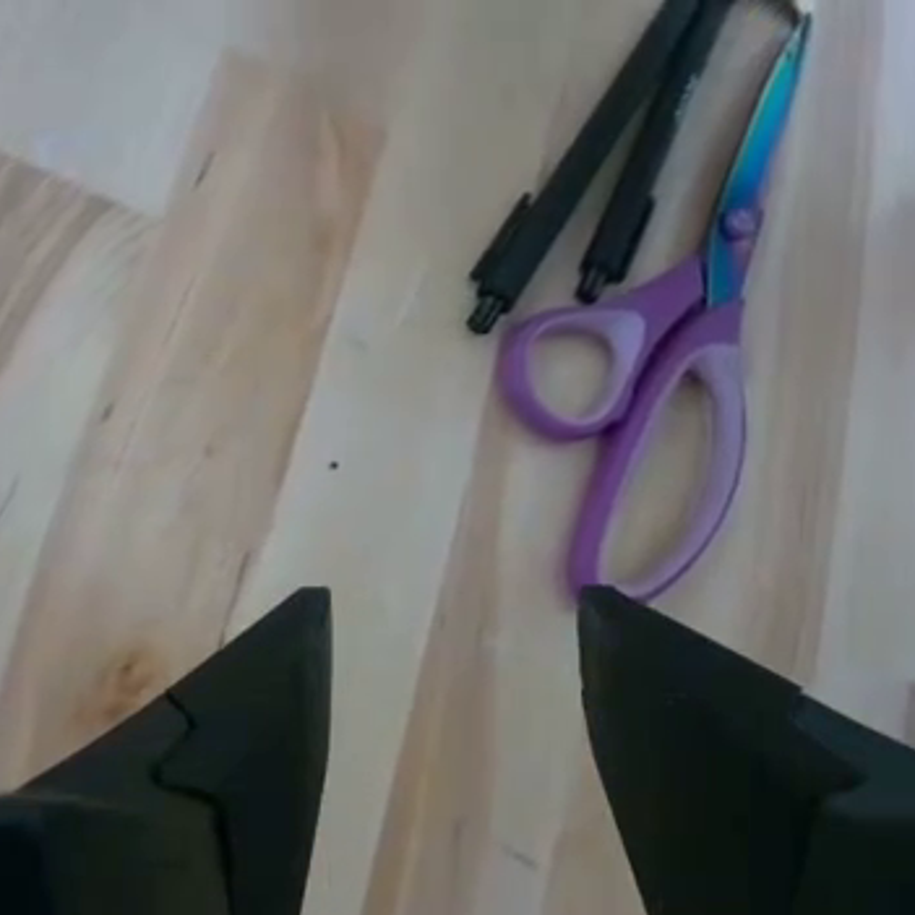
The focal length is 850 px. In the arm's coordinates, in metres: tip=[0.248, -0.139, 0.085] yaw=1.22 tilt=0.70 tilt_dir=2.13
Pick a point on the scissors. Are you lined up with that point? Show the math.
Scissors: at (660, 444)
Going straight down, the gripper lands at: (253, 631)
Error right in the picture ~ 0.113 m
Error up in the picture ~ 0.050 m
Picture right, in the arm's axes = (cos(yaw), sin(yaw)) = (cos(1.22), sin(1.22)) = (0.344, 0.939)
Picture up, in the arm's axes = (-sin(yaw), cos(yaw)) = (-0.939, 0.344)
Move = error right * picture right + error up * picture up = 0.113 * (0.344, 0.939) + 0.050 * (-0.939, 0.344) = (-0.008, 0.123) m
Target = tip + move = (0.248, -0.139) + (-0.008, 0.123) = (0.240, -0.016) m
Distance to move = sqrt((-0.008)**2 + 0.123**2) = 0.123 m
Lined up (within 0.02 m)? 0.123 >= 0.02, so no
